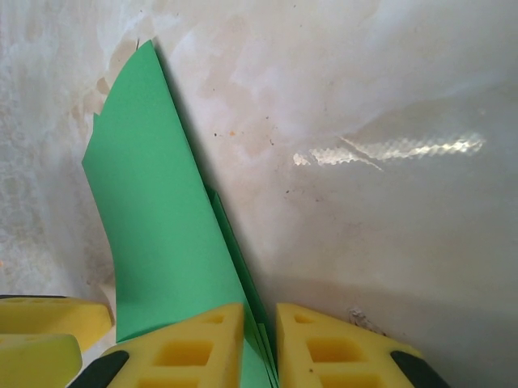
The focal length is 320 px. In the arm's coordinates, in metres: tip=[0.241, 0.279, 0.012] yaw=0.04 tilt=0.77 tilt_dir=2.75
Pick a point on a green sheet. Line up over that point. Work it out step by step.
Green sheet: pixel (175, 271)
Where the gripper would land: (268, 313)
Offset right in the image ≈ -0.046 m
Offset up in the image ≈ 0.002 m
Image right, in the arm's axes = (cos(yaw), sin(yaw)) = (cos(0.04), sin(0.04)) = (0.999, 0.040)
Image up, in the arm's axes = (-sin(yaw), cos(yaw)) = (-0.040, 0.999)
Move = offset right × image right + offset up × image up = -0.046 × (0.999, 0.040) + 0.002 × (-0.040, 0.999) = (-0.046, 0.000) m
Goal = tip + move = (0.241, 0.279) + (-0.046, 0.000) = (0.195, 0.279) m
Length of the move = √((-0.046)² + 0.000²) = 0.046 m
Lined up to begin with (within 0.02 m)? 0.046 ≥ 0.02, so no
